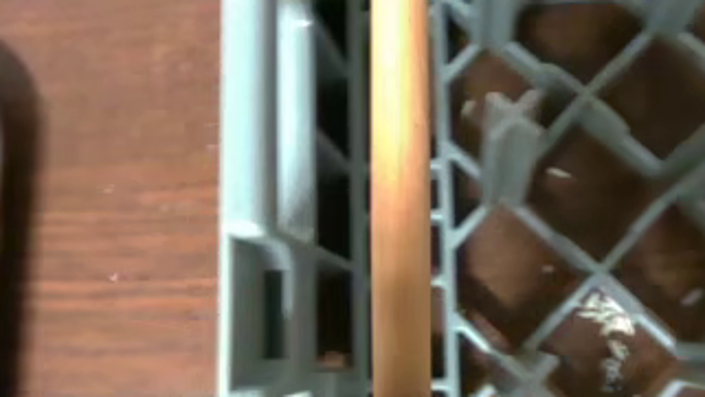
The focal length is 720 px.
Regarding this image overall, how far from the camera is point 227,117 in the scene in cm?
14.5

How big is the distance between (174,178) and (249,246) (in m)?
0.116

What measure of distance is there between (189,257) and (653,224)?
154 mm

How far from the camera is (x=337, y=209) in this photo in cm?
22.2

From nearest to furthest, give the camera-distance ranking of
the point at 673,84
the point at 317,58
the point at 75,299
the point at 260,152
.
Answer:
the point at 260,152 < the point at 317,58 < the point at 673,84 < the point at 75,299

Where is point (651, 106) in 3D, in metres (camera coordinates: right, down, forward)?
(0.097, -0.030, 0.227)

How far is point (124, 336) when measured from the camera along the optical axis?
0.245 m

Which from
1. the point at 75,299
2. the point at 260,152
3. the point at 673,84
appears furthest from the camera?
the point at 75,299

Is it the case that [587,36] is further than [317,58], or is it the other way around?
[587,36]

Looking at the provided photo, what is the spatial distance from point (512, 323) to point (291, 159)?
3.72 inches

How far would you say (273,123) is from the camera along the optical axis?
0.150m

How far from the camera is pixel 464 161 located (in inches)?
9.11

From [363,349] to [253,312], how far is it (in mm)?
75

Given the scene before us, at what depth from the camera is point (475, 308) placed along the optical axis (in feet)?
0.746

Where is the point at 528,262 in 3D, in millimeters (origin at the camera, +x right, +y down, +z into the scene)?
(57, 21, 227)

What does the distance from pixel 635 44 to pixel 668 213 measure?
0.055 meters

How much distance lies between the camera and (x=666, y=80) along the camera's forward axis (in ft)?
0.748

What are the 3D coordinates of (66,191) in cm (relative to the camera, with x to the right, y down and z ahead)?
(-10.1, -0.2, 25.9)

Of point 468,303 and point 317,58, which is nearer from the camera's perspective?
point 317,58

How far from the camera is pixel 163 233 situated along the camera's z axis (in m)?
0.250

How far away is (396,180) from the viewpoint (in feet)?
0.301

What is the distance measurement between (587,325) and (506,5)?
10.1 cm
